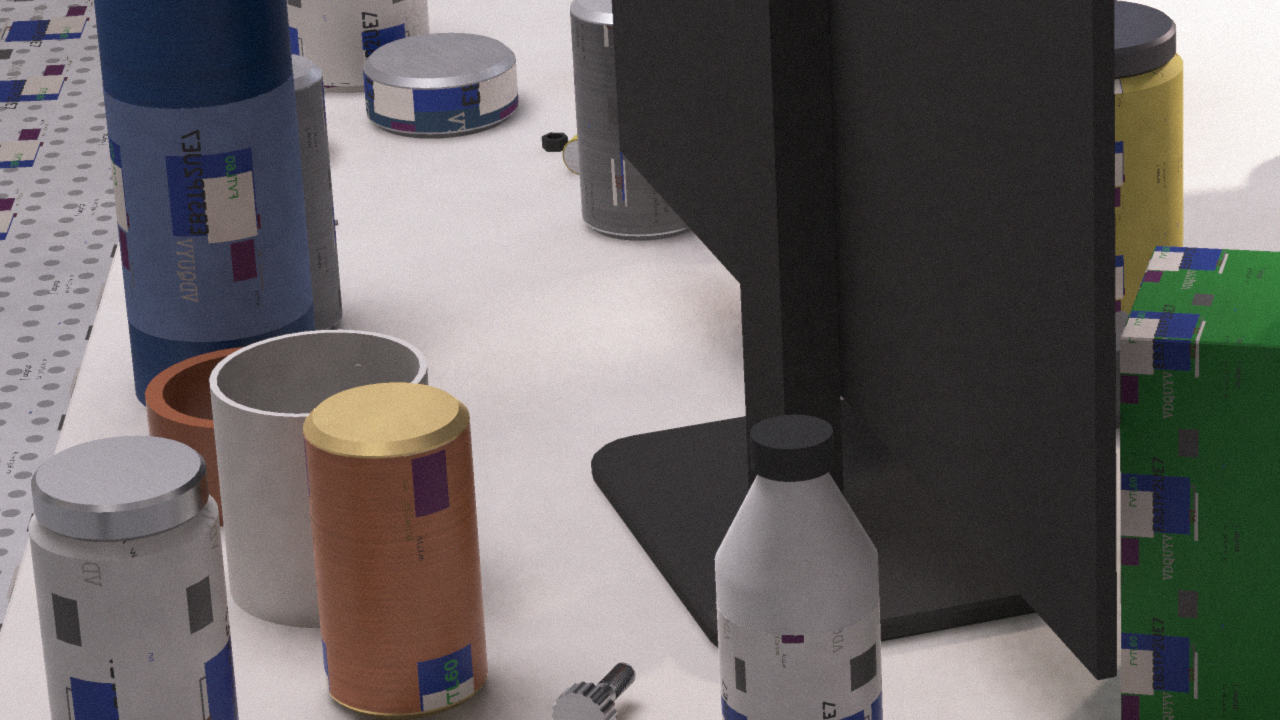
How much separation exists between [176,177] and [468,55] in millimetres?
429

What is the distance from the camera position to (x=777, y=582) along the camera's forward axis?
58.57 inches

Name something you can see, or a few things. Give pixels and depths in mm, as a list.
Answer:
- nut (554, 141): 2247 mm

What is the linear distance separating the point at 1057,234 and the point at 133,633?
14.46 inches

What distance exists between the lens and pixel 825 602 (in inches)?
58.63

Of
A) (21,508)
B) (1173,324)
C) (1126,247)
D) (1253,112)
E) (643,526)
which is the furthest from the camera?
(21,508)

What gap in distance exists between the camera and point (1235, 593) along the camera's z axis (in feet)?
5.17

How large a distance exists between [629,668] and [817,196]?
0.21 meters

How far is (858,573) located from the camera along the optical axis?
1.50 m

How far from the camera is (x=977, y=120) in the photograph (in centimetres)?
153.2

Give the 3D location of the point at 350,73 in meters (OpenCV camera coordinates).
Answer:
(-0.164, -0.162, 2.345)

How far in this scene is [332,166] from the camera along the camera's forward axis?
7.370 ft

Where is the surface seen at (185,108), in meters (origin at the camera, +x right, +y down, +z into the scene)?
(-0.206, -0.114, 1.879)

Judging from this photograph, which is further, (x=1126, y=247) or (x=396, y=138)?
(x=396, y=138)

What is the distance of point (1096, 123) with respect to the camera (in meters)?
1.42

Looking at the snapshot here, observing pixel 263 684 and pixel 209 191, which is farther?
pixel 209 191

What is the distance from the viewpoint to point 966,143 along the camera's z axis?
1.55 meters

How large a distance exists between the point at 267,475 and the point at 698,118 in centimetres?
29.9
